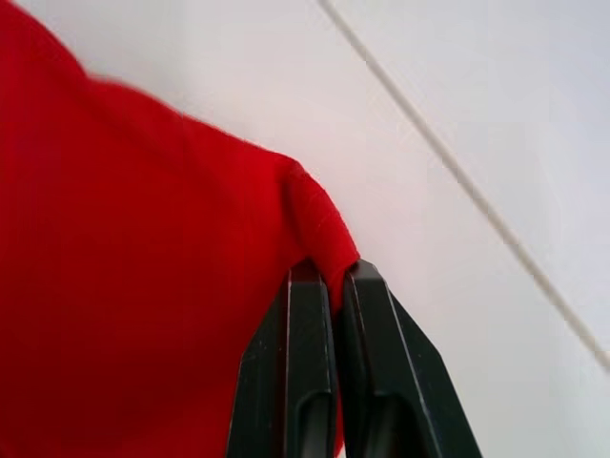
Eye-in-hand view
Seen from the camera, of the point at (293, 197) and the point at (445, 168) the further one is the point at (445, 168).
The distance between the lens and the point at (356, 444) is 62 mm.
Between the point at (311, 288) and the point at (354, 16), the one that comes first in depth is the point at (311, 288).
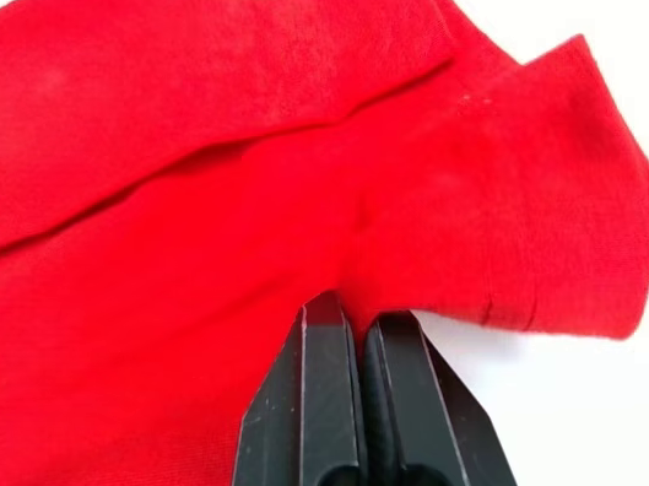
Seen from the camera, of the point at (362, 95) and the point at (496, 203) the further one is the point at (362, 95).
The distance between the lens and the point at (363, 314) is 74 mm.
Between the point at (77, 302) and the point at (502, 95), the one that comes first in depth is the point at (502, 95).
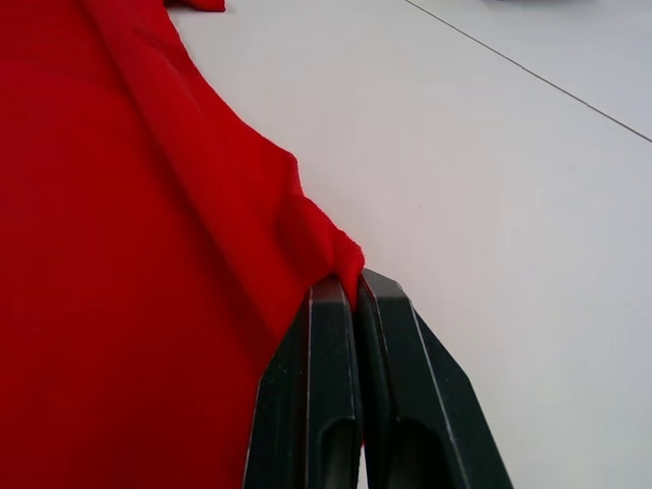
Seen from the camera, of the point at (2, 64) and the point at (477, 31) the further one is the point at (477, 31).
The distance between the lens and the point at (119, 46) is 209 mm.
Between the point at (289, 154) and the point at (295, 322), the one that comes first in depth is the point at (295, 322).
